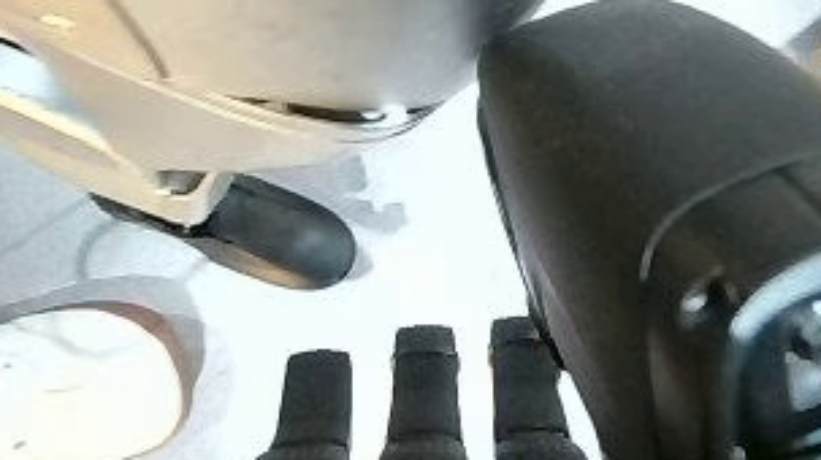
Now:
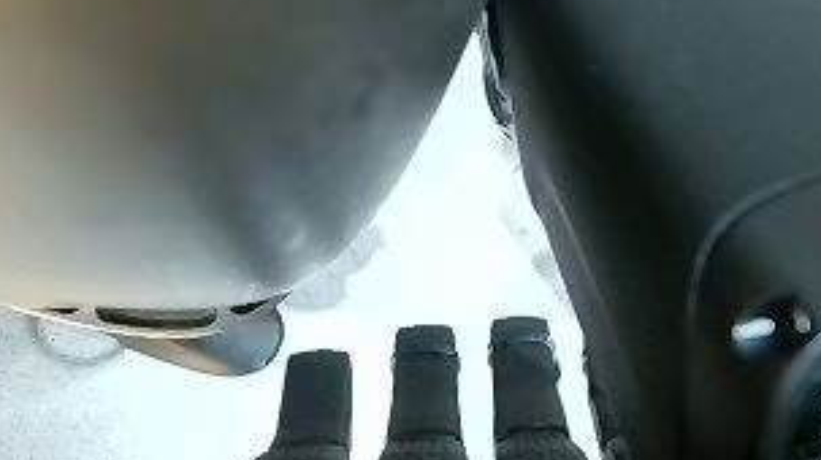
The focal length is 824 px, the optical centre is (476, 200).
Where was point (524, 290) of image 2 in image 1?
hidden
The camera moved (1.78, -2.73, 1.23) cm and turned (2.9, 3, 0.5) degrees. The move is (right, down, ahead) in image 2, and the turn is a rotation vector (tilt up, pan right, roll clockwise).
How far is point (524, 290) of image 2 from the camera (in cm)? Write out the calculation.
In image 1: hidden, so can't triangulate
Depth by eye ≈ 88.0 cm
